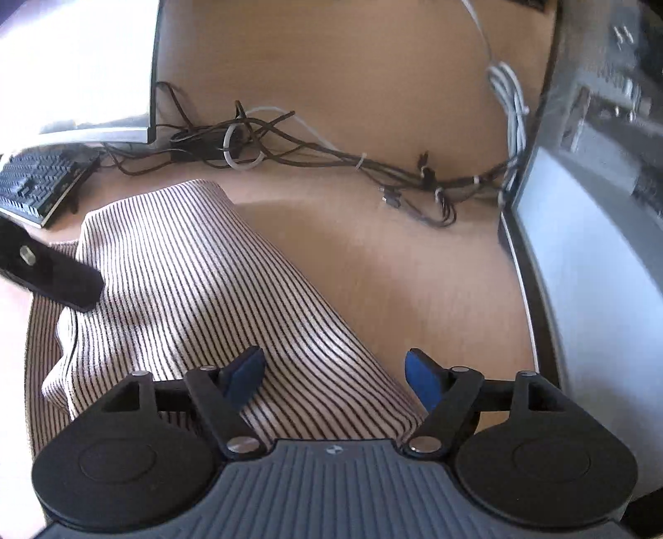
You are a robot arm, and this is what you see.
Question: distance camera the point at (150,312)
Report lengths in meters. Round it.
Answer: 0.16 m.

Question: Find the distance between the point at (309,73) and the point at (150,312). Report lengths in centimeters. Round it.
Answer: 35 cm.

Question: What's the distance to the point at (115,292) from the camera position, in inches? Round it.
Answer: 6 in.

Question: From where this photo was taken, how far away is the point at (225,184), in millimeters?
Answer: 356 mm.

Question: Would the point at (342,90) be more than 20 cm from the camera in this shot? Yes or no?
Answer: Yes.

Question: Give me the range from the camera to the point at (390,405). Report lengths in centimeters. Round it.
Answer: 12 cm.

